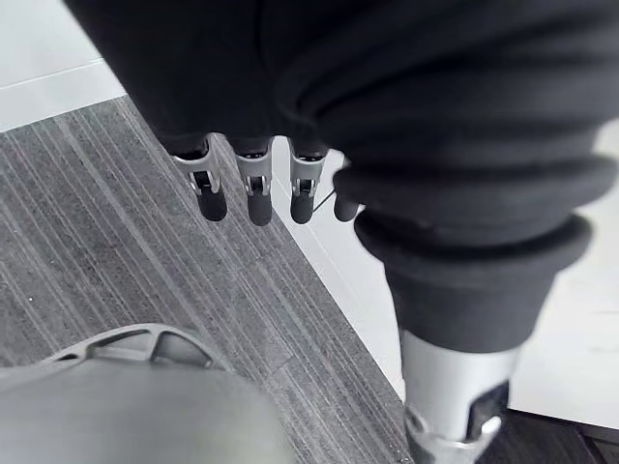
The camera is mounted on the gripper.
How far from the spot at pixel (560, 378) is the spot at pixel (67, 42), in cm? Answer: 85.2
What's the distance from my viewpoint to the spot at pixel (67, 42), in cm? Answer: 46.3
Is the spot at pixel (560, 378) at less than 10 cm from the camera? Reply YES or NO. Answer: NO
